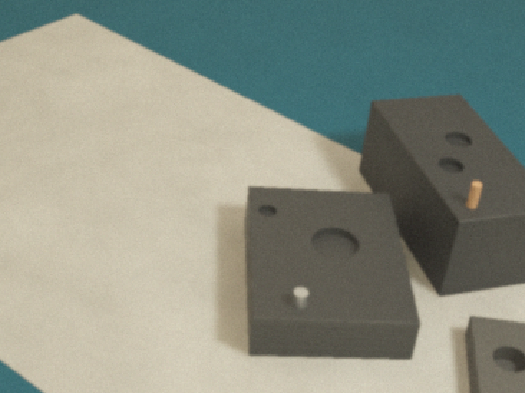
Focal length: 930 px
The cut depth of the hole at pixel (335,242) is 5 mm.
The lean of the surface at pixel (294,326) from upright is 2°.
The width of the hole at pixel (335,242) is 28 mm.
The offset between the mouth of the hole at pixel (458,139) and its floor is 4 mm.
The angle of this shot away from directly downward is 54°.
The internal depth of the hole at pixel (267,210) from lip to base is 4 mm.
